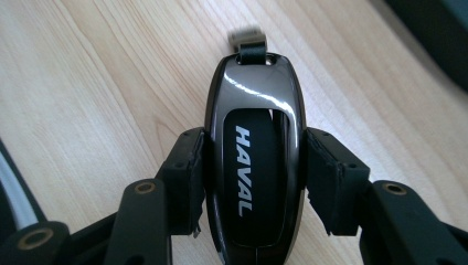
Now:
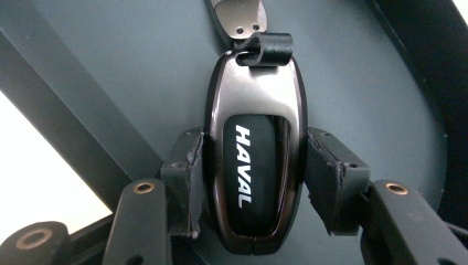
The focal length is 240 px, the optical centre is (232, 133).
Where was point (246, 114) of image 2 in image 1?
moved
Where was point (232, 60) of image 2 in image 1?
moved
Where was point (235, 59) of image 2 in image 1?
moved
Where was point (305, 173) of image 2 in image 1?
on the gripper
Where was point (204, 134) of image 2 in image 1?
on the gripper
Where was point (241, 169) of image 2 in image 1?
moved
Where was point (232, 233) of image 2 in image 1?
moved
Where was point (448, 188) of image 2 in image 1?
out of view
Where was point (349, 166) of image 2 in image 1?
on the gripper
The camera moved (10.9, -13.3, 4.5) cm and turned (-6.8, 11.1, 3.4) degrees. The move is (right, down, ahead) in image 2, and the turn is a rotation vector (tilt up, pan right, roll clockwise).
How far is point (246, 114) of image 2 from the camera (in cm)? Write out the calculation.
Same point in image 1: it moved, so can't triangulate
Estimated depth ≈ 8.2 cm
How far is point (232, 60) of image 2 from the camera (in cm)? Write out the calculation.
Same point in image 1: it moved, so can't triangulate
Estimated depth ≈ 8.1 cm
